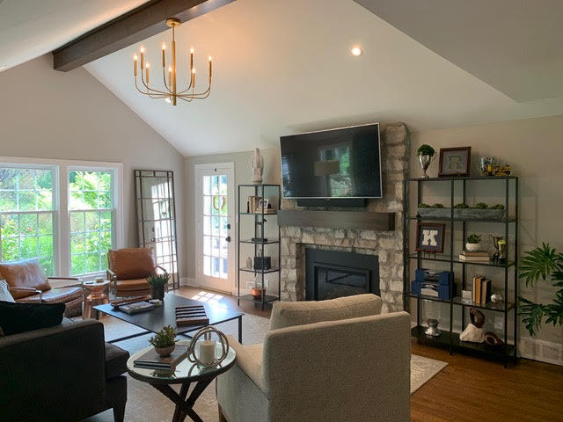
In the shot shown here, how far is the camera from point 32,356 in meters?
2.56

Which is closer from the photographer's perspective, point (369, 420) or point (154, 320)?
point (369, 420)

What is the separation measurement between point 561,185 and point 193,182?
5.21 metres

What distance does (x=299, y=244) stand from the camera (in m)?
5.86

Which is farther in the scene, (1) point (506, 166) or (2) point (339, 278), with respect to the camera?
(2) point (339, 278)

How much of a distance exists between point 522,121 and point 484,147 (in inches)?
15.5

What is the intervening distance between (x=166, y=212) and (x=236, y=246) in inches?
52.2

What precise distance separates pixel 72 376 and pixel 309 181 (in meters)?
3.50

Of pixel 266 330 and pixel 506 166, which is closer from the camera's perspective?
pixel 506 166

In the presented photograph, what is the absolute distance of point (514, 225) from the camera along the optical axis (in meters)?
4.18

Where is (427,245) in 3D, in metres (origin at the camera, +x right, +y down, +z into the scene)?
(1.50, 0.36, 4.52)

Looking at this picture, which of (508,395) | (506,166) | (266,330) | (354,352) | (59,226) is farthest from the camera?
(59,226)

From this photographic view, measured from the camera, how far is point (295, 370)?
2264 mm

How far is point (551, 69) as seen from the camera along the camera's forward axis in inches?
101

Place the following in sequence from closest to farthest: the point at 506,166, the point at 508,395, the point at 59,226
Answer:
1. the point at 508,395
2. the point at 506,166
3. the point at 59,226

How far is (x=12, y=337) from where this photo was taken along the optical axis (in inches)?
101

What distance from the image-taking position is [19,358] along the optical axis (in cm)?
250

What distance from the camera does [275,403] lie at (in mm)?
2252

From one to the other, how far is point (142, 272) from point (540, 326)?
15.2 feet

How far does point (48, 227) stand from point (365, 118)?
434 centimetres

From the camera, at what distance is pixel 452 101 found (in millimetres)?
4207

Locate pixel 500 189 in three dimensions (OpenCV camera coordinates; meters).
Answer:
(2.12, -0.21, 4.23)

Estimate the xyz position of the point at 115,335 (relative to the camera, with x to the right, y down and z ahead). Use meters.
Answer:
(-1.79, 1.34, 4.72)
